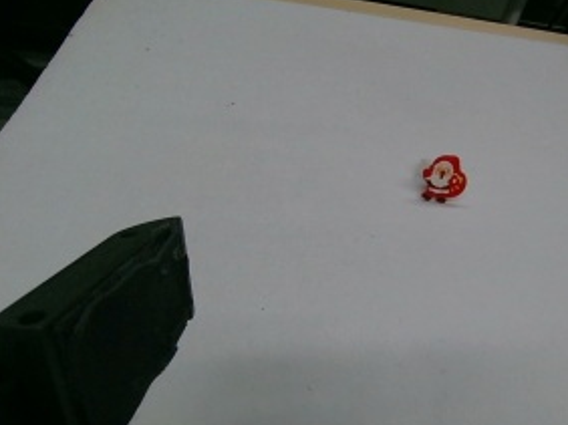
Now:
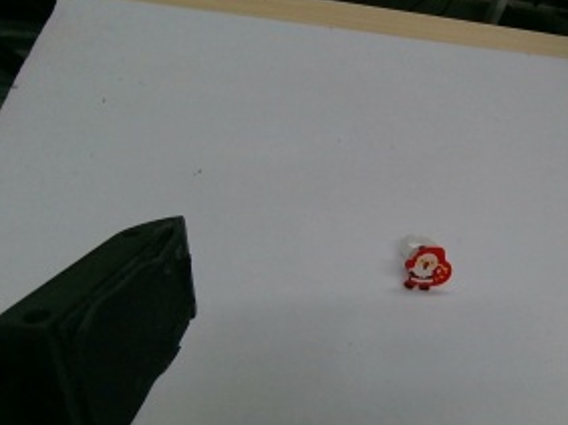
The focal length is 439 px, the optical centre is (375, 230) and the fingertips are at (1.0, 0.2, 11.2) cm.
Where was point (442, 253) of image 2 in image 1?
[457, 162]
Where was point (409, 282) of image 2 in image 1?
[427, 194]
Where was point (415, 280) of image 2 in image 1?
[433, 191]
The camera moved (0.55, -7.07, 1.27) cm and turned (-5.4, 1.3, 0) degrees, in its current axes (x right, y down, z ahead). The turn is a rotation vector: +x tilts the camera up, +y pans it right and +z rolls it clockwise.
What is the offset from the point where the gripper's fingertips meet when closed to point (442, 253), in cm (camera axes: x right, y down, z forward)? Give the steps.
In image 1: (457, 162)
Lens distortion: small
Corrected for the turn = (457, 162) rotated by (5.4, -1.3, 0) degrees = (448, 119)
Shift in y = 119 − 253 = -134 px
Pixels from centre = 119 − 230 = -111 px
Depth = (focal length × move down − pixels from centre × move ahead) / shift = (439 × (-7.07) − (-111) × 1.27) / (-134) = (-3103.73 − (-140.97)) / (-134) = -2962.76 / (-134) = 22.1 cm
Right of the camera = (x − centre x) × depth / focal length = (442 − 375) × 22.1 / 439 = 3.4 cm
Down from the camera = (y − centre y) × depth / focal length = (253 − 230) × 22.1 / 439 = 1.2 cm
From the fingertips = (right, down, depth) − fingertips = (3.4, 1.2, 22.1) − (1.0, 0.2, 11.2) = (2.4, 1.0, 10.9) cm
If I closed now, would that point be between the fingertips? no
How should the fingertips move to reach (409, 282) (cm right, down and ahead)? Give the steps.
In image 1: (427, 194)
Lens distortion: small
Corrected for the turn = (427, 194) rotated by (5.4, -1.3, 0) degrees = (417, 152)
Shift in y = 152 − 282 = -130 px
Pixels from centre = 152 − 230 = -78 px
Depth = (focal length × move down − pixels from centre × move ahead) / shift = (439 × (-7.07) − (-78) × 1.27) / (-130) = (-3103.73 − (-99.06)) / (-130) = -3004.67 / (-130) = 23.1 cm
Right of the camera = (x − centre x) × depth / focal length = (409 − 375) × 23.1 / 439 = 1.8 cm
Down from the camera = (y − centre y) × depth / focal length = (282 − 230) × 23.1 / 439 = 2.7 cm
From the fingertips = (right, down, depth) − fingertips = (1.8, 2.7, 23.1) − (1.0, 0.2, 11.2) = (0.8, 2.5, 11.9) cm
If I closed now, would that point be between the fingertips? no
